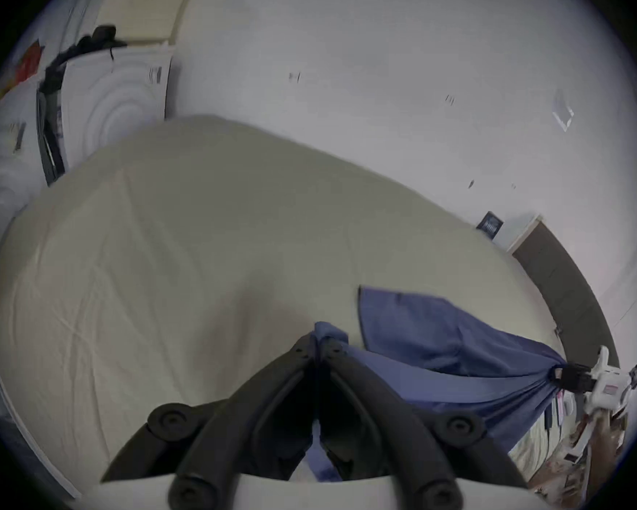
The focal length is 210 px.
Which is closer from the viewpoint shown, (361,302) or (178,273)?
(178,273)

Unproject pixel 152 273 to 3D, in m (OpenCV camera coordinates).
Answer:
(-0.233, 0.026, 0.227)

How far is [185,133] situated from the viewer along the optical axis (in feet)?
1.808

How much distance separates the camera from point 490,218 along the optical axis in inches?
36.62

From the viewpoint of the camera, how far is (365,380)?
70 millimetres

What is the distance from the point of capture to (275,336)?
24.4cm

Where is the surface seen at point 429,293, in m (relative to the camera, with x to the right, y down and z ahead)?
(0.247, 0.085, 0.411)

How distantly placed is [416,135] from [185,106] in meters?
1.151

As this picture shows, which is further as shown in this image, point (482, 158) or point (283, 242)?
point (482, 158)

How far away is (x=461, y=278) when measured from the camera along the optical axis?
52.4cm

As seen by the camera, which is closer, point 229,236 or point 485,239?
point 229,236

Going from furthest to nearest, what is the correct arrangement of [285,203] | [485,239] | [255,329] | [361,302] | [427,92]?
1. [485,239]
2. [427,92]
3. [285,203]
4. [361,302]
5. [255,329]

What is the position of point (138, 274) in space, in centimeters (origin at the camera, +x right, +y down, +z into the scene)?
(-25.2, 2.8, 21.5)

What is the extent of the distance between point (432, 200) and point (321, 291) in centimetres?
92.6

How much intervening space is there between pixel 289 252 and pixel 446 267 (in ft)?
1.515

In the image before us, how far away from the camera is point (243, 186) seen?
0.439 metres

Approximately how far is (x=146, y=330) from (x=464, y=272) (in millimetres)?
771

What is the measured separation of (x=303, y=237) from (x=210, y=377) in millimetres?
283

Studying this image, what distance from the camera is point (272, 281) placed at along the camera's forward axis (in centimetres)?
29.8

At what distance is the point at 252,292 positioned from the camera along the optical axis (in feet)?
0.898

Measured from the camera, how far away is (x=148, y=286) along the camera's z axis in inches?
8.38

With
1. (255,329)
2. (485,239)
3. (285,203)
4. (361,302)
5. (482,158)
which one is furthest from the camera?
(485,239)

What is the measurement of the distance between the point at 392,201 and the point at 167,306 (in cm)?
74.7
